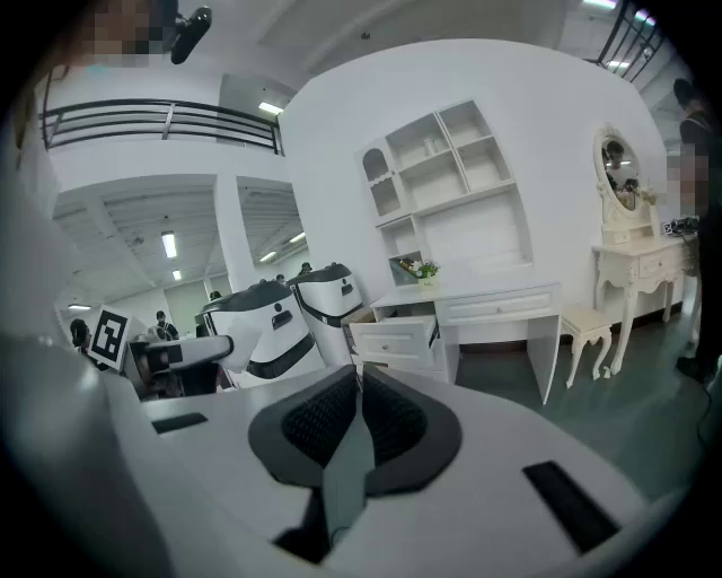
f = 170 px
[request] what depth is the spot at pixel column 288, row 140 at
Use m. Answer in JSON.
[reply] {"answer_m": 1.842}
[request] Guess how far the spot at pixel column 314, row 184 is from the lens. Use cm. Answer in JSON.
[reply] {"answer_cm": 179.0}
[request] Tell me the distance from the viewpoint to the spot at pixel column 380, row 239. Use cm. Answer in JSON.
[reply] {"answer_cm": 126.8}
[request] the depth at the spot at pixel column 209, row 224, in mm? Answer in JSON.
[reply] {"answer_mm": 2456}
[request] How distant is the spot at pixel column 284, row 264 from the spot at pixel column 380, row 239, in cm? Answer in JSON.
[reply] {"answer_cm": 565.3}
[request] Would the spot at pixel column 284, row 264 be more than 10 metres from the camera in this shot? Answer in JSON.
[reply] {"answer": false}
